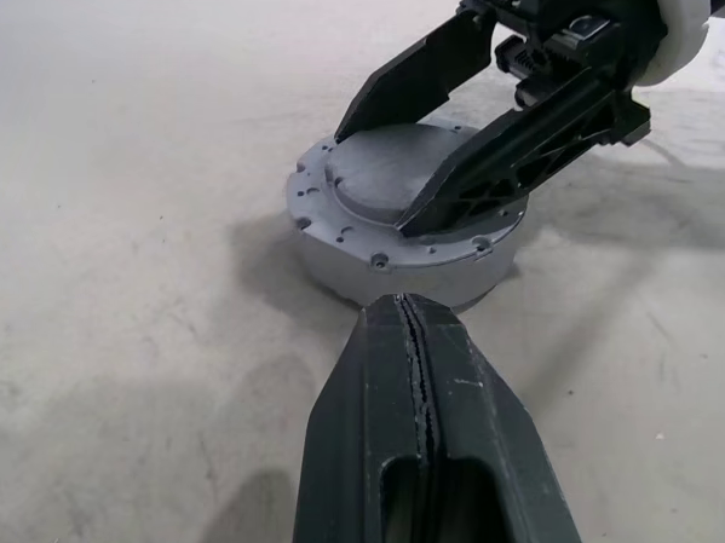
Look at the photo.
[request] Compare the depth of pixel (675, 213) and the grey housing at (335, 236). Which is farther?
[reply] Pixel (675, 213)
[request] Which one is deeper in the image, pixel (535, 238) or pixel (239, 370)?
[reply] Pixel (535, 238)
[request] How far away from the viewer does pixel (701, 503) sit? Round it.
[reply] 13cm
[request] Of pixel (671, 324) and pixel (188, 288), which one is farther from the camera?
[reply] Pixel (188, 288)
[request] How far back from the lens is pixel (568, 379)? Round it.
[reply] 15cm
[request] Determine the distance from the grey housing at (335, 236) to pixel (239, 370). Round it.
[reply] 6cm
